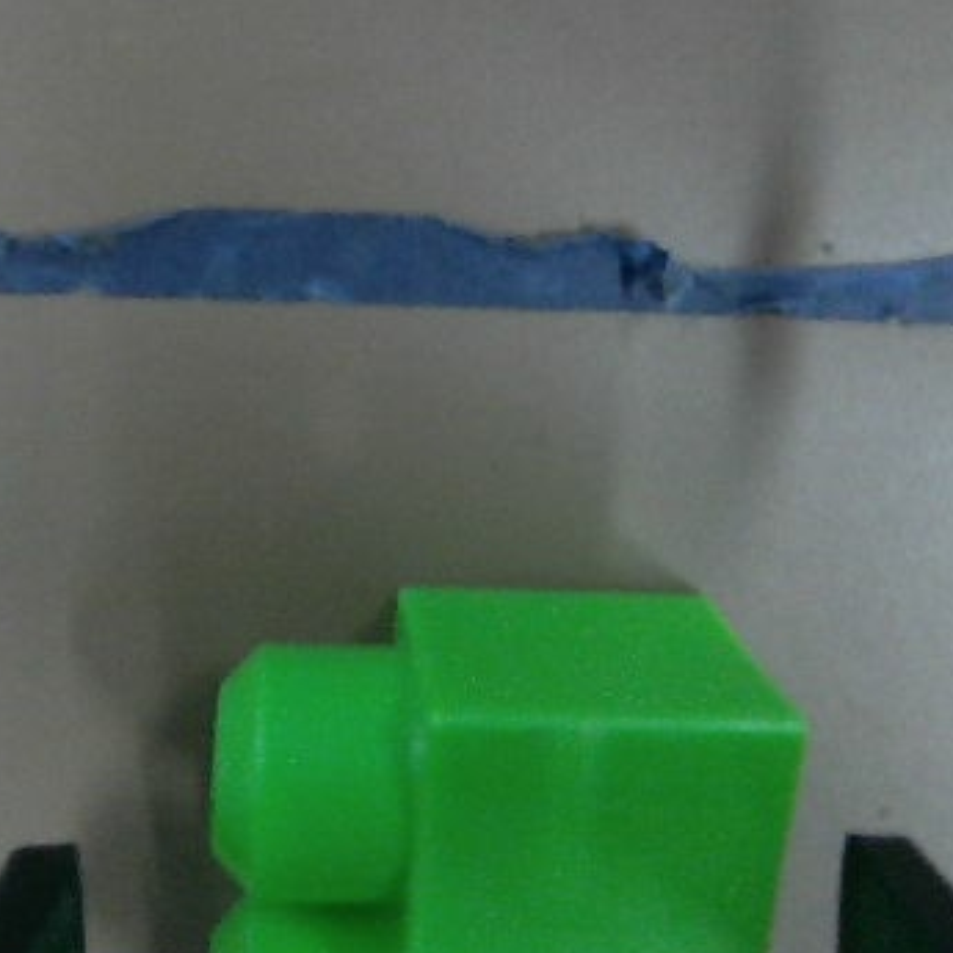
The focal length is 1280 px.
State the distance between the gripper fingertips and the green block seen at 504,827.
Around 0.041 m.

